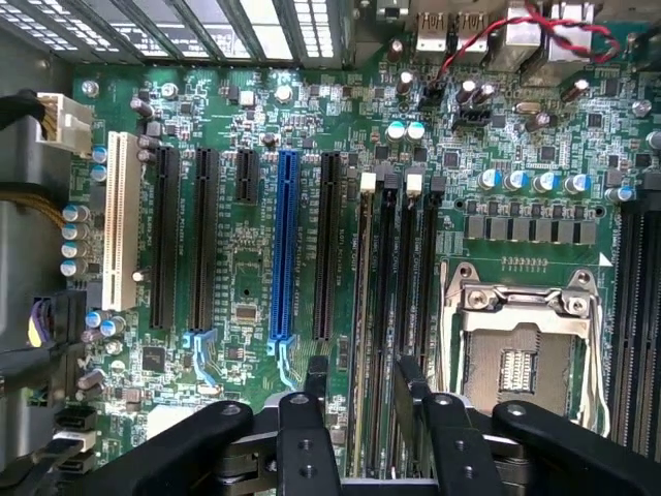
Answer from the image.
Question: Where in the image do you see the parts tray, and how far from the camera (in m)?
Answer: No parts tray in view, so I can't say.

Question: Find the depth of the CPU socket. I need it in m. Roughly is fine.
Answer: 0.19 m, roughly.

